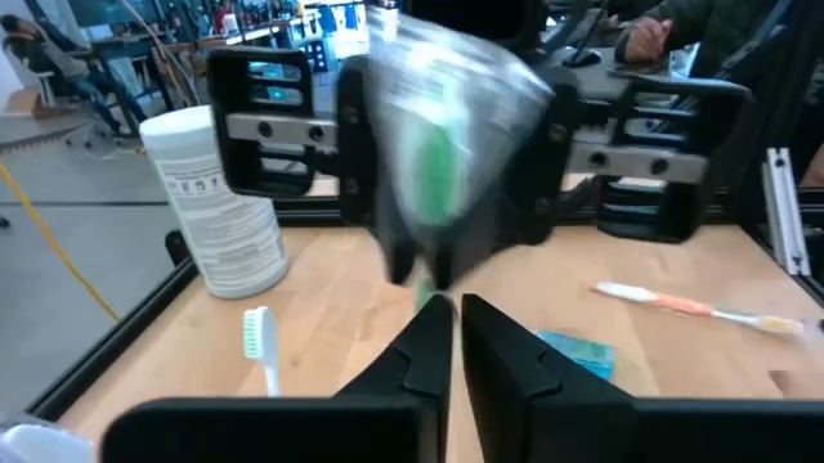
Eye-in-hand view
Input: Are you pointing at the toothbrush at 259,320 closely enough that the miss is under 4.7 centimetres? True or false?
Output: false
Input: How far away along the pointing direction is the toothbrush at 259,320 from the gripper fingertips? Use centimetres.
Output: 9.9 centimetres
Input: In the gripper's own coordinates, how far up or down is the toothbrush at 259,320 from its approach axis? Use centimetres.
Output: down 6.5 centimetres
